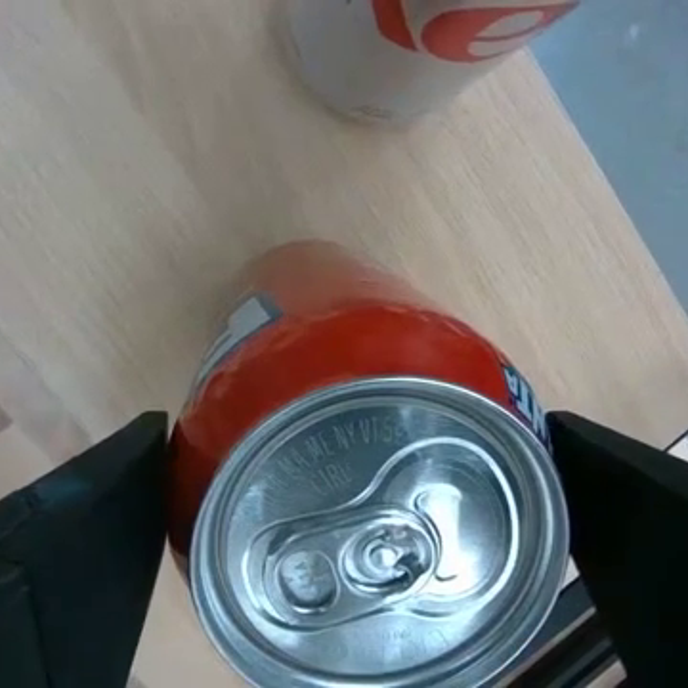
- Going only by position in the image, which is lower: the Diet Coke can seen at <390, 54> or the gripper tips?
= the gripper tips
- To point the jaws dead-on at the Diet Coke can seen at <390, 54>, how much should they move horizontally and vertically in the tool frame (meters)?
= right by 0.005; up by 0.067
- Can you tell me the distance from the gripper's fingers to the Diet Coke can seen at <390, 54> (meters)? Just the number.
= 0.091
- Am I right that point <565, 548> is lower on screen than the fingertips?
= yes
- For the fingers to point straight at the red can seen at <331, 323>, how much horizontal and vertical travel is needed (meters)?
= left by 0.009; up by 0.025
